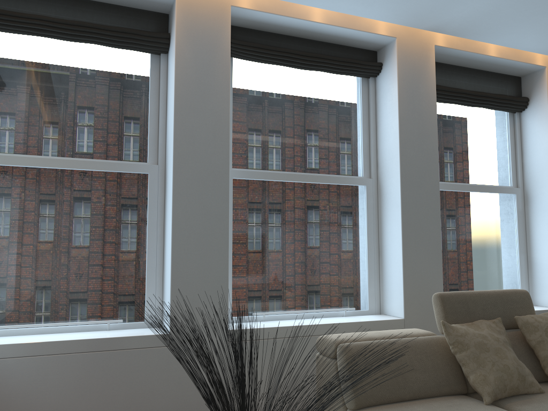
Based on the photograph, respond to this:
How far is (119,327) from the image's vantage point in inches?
130

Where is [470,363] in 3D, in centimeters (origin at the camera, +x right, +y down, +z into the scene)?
(111, 89, 268)

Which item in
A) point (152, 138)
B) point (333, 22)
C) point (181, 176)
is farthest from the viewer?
point (333, 22)

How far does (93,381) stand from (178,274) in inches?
32.0

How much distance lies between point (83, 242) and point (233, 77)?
5.61 feet

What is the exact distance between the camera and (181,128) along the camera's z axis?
325cm

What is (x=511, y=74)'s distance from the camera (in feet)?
15.8

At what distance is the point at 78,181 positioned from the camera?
3292 mm

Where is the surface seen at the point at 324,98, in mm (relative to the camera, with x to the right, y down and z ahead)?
(434, -925, 4113)

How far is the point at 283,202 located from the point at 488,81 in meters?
2.54

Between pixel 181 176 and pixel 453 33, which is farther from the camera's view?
pixel 453 33

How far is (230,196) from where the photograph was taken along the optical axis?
3677 mm

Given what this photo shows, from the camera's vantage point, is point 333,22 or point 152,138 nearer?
point 152,138

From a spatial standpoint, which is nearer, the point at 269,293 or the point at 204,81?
the point at 204,81

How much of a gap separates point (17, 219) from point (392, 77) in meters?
3.08

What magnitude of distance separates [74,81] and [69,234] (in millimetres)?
1093

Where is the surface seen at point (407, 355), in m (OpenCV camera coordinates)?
(0.77, 0.86, 2.73)

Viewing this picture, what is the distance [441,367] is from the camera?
276 centimetres

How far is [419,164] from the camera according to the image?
3.96m

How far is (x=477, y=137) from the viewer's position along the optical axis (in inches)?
185

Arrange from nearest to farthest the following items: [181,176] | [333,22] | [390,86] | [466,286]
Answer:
1. [181,176]
2. [333,22]
3. [390,86]
4. [466,286]

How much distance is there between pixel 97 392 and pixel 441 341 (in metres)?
2.13

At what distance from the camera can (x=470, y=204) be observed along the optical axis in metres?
4.56
